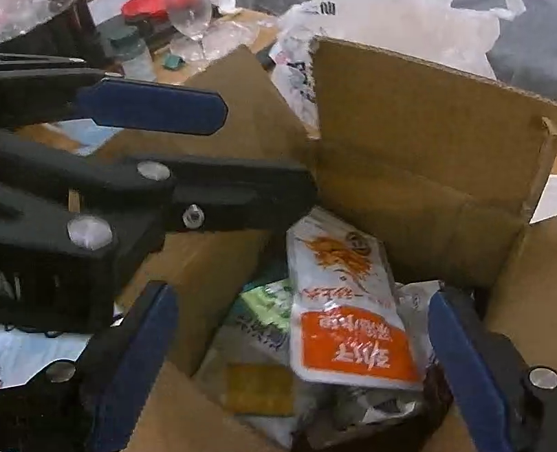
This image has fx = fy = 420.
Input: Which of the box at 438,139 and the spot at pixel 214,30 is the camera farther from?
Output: spot at pixel 214,30
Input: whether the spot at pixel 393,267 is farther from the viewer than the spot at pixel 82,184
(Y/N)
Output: Y
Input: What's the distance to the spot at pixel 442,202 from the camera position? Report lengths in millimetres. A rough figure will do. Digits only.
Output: 218
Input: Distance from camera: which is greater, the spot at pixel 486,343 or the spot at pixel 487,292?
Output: spot at pixel 487,292
